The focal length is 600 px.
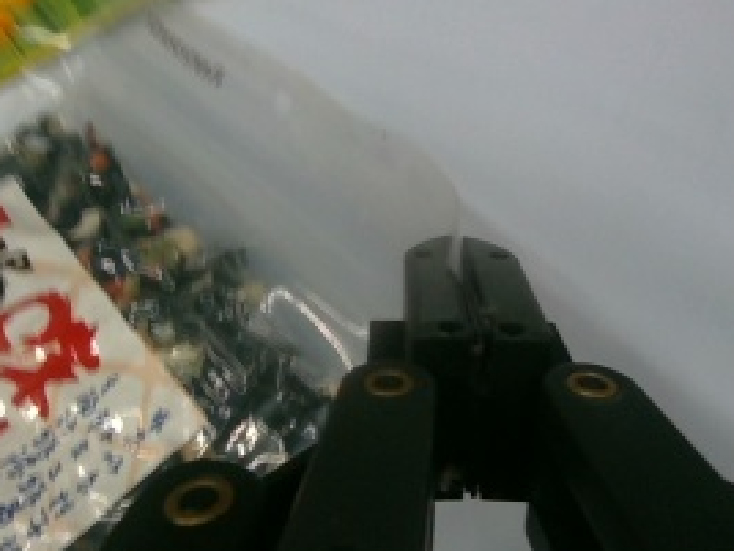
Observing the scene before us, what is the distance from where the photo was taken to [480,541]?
0.152 m

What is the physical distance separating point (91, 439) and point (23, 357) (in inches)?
1.26

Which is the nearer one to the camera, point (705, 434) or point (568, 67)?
point (705, 434)

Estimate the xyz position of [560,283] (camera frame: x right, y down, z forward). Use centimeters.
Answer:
(5.7, 0.2, 17.4)

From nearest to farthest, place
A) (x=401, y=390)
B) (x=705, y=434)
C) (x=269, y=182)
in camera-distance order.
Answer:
(x=401, y=390)
(x=705, y=434)
(x=269, y=182)

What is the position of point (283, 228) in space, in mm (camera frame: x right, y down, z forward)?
(-24, -14, 173)

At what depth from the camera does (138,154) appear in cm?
19.4

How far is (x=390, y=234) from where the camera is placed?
170 millimetres

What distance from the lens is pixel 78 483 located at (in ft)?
0.520

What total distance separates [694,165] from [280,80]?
0.141 meters

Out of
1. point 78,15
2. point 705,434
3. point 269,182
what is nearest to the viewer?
point 705,434

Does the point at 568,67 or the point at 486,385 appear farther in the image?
the point at 568,67

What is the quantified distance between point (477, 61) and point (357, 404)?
169mm

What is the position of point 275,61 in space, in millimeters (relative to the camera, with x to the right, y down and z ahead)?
(-32, -76, 212)

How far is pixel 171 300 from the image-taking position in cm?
15.6

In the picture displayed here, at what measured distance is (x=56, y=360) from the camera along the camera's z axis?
0.558ft

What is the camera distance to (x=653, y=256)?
17.5cm

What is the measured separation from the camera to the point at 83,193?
0.186m

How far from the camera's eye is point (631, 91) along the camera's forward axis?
7.70 inches

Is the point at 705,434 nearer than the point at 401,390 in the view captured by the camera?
No

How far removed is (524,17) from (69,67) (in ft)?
0.543

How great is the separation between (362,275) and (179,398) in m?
0.060

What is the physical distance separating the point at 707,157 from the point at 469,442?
15.6cm
